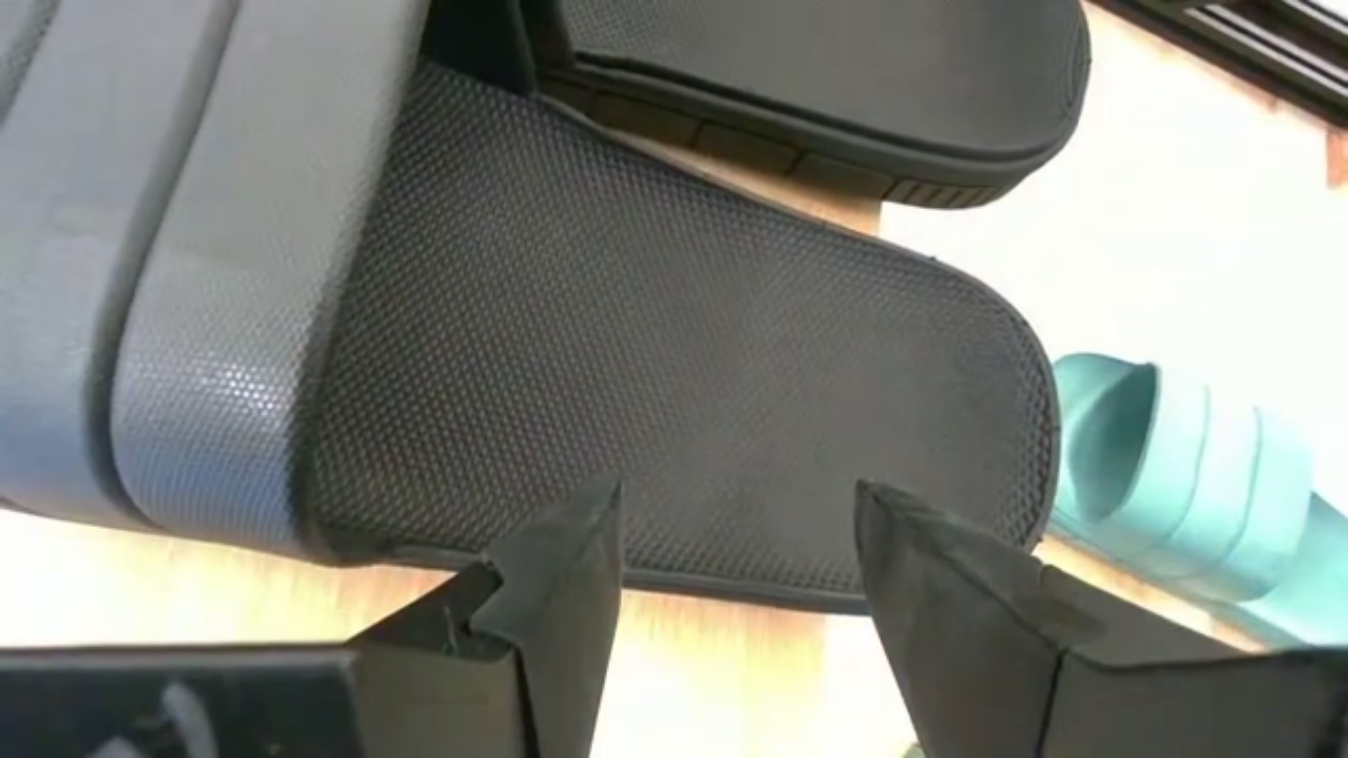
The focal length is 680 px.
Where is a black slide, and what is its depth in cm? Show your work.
Location: (900, 102)
Opposite edges: (571, 104), (1081, 104)
Span in the image = 1081 - 571 = 510 px
True span ≈ 11.5 cm
Depth = focal length * true span / span in the image = 680 * 11.5 / 510 = 15.3 cm
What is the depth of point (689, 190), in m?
0.13
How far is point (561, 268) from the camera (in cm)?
12.4
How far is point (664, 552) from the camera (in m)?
0.12
